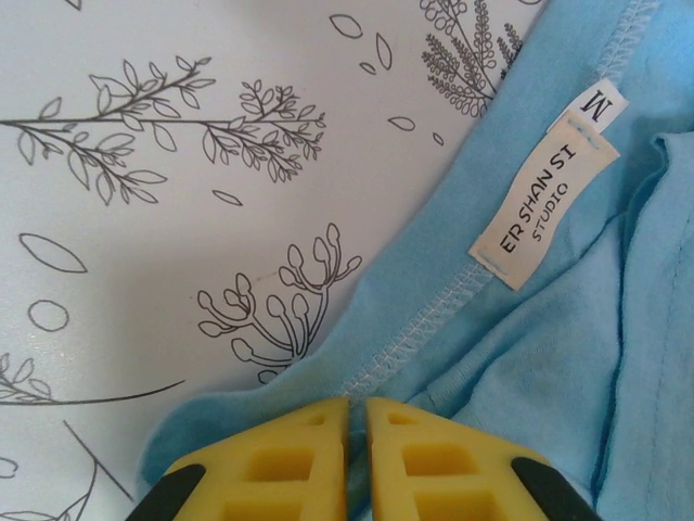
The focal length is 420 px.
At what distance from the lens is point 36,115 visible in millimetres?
69

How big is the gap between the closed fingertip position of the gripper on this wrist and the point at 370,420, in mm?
17

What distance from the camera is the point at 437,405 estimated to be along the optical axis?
9.8cm

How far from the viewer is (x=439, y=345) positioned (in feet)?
0.325

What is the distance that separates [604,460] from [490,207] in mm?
88

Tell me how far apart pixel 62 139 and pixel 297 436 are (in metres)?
0.064

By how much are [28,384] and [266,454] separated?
4.6cm

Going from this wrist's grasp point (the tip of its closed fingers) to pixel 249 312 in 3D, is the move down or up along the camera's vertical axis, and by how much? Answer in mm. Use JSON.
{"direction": "up", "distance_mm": 24}

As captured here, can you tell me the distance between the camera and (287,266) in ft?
0.284

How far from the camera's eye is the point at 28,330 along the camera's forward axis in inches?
2.94

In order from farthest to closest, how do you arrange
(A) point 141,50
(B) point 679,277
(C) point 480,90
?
(B) point 679,277
(C) point 480,90
(A) point 141,50

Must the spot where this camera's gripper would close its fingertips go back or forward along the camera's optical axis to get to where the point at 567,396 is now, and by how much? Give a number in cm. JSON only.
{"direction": "forward", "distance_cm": 1.8}

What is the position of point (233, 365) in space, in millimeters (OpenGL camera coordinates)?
(-24, -21, -87)

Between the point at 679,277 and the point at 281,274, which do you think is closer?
the point at 281,274

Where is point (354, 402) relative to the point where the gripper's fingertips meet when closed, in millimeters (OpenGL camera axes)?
(-1, 3, -1)

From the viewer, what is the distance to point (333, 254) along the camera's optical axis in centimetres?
8.9

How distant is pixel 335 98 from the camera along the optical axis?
0.083 meters

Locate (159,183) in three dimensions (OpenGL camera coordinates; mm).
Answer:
(-35, 14, -77)

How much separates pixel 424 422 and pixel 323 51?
0.236ft

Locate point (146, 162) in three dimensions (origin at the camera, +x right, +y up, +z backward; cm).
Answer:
(-3.7, 1.8, -7.5)

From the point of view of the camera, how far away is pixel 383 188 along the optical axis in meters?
0.090

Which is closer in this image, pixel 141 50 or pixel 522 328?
pixel 141 50

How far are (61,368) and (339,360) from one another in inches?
2.11

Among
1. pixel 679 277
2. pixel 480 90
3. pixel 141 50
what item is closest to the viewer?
pixel 141 50

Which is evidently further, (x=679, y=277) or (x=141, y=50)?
(x=679, y=277)

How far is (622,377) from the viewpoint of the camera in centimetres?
11.7
